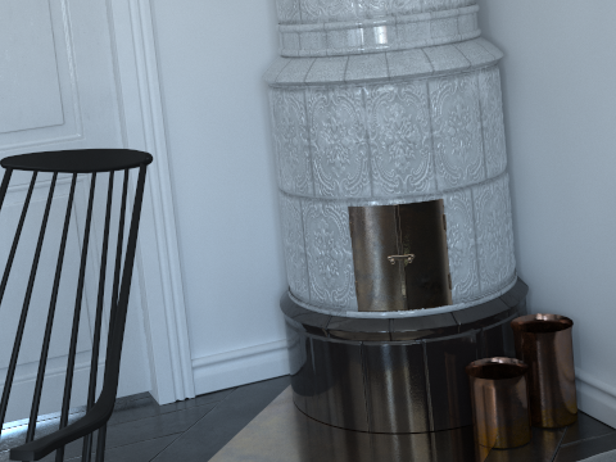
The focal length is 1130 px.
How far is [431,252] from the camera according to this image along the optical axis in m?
3.24

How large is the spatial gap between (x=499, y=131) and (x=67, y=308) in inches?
57.7

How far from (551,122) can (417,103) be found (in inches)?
16.2

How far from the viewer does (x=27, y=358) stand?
3606mm

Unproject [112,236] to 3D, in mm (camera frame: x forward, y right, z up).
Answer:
(3640, -632, -18)

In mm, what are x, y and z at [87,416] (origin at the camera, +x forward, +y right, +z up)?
(2089, -402, -336)

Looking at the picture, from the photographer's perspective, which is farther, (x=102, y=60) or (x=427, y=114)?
(x=102, y=60)

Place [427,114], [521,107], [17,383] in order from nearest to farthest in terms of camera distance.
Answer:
[427,114] → [521,107] → [17,383]

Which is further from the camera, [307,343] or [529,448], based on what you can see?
[307,343]

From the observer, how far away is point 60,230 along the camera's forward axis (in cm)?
357

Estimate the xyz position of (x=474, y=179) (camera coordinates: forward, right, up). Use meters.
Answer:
(3.26, 0.47, 0.15)

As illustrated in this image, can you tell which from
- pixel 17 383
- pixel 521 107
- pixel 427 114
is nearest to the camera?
pixel 427 114

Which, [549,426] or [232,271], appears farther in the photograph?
[232,271]

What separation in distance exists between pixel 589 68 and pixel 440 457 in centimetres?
112

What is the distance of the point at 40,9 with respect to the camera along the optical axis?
3.42m

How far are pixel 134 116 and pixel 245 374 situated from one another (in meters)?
0.95

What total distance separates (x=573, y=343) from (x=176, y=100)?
4.64ft

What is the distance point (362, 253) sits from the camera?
3.26 meters

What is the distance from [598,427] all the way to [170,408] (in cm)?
132

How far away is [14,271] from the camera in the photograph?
3540mm

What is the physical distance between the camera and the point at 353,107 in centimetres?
316

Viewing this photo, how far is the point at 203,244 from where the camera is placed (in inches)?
146

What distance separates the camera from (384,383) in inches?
130
